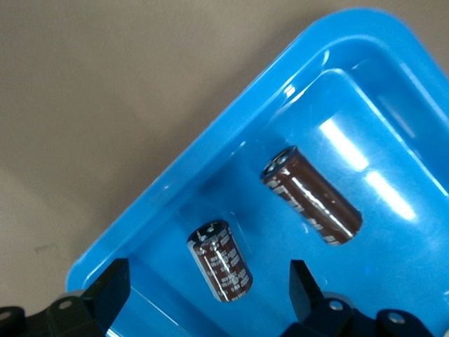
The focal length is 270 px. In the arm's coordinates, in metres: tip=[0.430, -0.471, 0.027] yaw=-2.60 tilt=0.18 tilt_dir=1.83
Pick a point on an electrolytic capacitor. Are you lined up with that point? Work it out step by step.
Electrolytic capacitor: at (289, 175)
Where the gripper would land: (210, 267)
Gap right in the picture ≈ 0.046 m
Gap up in the picture ≈ 0.061 m
Picture right, in the arm's axes = (cos(yaw), sin(yaw)) = (cos(-2.60), sin(-2.60)) = (-0.857, -0.516)
Picture up, in the arm's axes = (-sin(yaw), cos(yaw)) = (0.516, -0.857)
Move = gap right * picture right + gap up * picture up = 0.046 * (-0.857, -0.516) + 0.061 * (0.516, -0.857) = (-0.008, -0.076) m
Target = tip + move = (0.430, -0.471) + (-0.008, -0.076) = (0.422, -0.547) m
Length of the move = sqrt((-0.008)^2 + (-0.076)^2) = 0.076 m
Lined up (within 0.02 m)? 0.076 >= 0.02, so no
